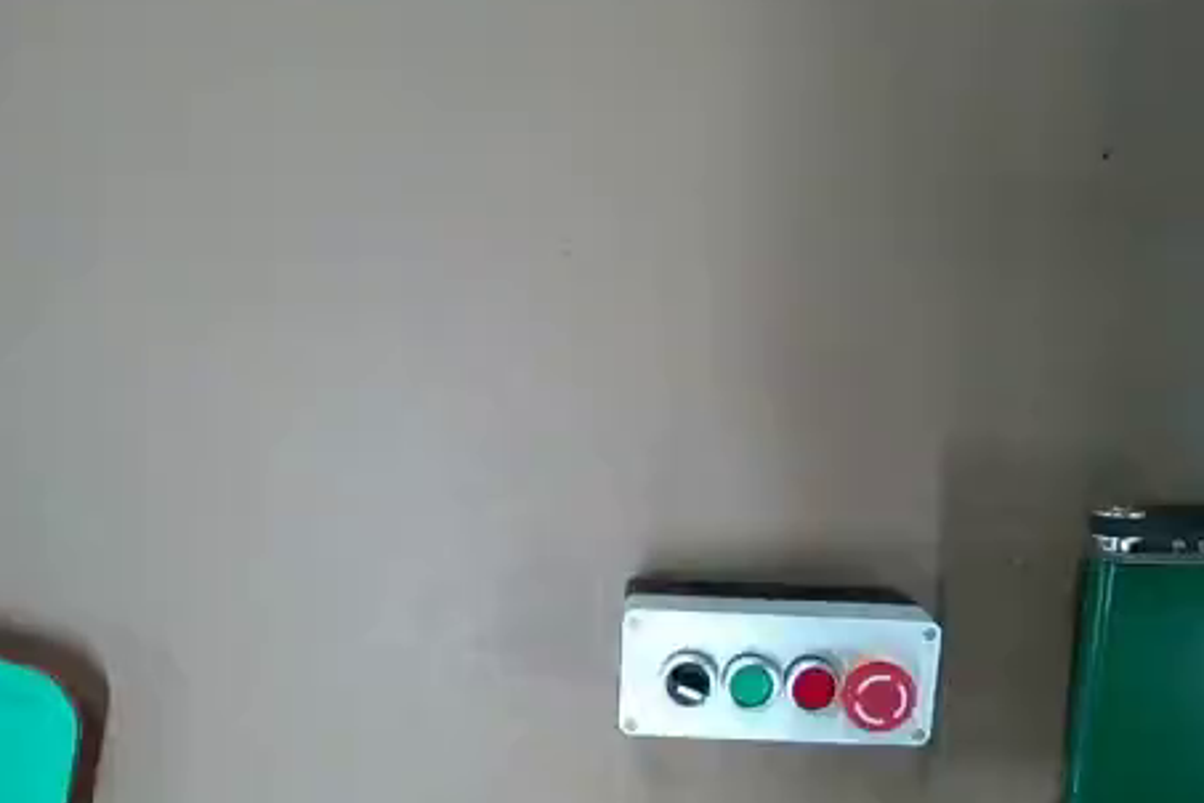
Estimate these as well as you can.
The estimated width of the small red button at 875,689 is 0.037 m.
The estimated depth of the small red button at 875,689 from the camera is 0.539 m.
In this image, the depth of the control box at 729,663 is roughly 0.550 m.
